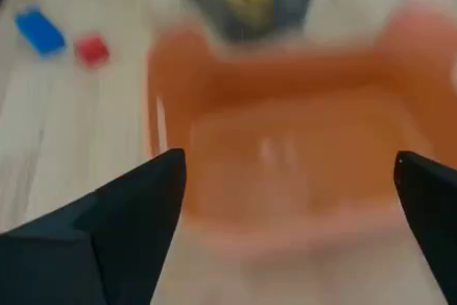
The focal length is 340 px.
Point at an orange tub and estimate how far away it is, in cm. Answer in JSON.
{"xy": [290, 120], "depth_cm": 36.0}
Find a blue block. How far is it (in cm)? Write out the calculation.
Position in the image: (34, 26)
Opposite edges: (29, 41), (50, 22)
Span in pixels = sqrt((50 - 29)**2 + (41 - 22)**2) = 28 px
Real span ~ 3.4 cm
Distance from the camera = focal length * real span / span in pixels = 340 * 3.4 / 28 = 41.3 cm
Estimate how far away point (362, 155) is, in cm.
33.2
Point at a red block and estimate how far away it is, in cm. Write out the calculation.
Position in the image: (91, 45)
Opposite edges: (86, 36), (96, 66)
Span in pixels = sqrt((96 - 86)**2 + (66 - 36)**2) = 32 px
Real span ~ 3.8 cm
Distance from the camera = focal length * real span / span in pixels = 340 * 3.8 / 32 = 40.4 cm
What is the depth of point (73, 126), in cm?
34.9
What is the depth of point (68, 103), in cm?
36.7
